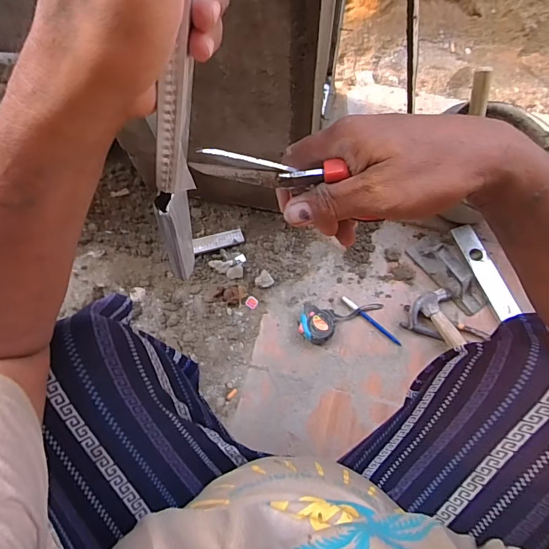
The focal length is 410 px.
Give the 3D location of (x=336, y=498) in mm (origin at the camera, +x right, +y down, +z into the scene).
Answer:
(59, 213, 386)

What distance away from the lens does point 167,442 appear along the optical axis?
404mm

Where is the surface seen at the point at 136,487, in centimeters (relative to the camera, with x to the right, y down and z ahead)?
(-12.9, 20.0, 38.0)

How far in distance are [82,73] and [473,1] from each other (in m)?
1.291

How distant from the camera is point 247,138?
0.665 m

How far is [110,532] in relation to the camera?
36.9 cm

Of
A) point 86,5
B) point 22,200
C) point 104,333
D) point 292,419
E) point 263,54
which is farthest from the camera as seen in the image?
point 292,419

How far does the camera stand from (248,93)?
58.2 cm

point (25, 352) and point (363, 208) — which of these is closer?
point (363, 208)

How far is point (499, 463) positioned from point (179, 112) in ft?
1.265

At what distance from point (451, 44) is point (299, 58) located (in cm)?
86.2

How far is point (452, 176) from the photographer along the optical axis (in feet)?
0.779

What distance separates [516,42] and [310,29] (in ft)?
3.149

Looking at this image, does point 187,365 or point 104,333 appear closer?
point 104,333

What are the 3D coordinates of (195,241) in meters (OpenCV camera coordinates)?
(-0.167, -0.070, 0.854)

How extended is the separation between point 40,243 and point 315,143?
0.183m

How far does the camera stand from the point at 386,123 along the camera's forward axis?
247 mm

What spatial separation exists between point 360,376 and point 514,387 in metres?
0.452

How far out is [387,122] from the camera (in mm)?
248

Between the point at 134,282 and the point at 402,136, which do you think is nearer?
the point at 402,136

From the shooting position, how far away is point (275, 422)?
0.782m

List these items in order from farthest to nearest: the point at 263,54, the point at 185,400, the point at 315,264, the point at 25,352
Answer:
the point at 315,264 → the point at 263,54 → the point at 185,400 → the point at 25,352

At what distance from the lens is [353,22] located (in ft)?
3.760
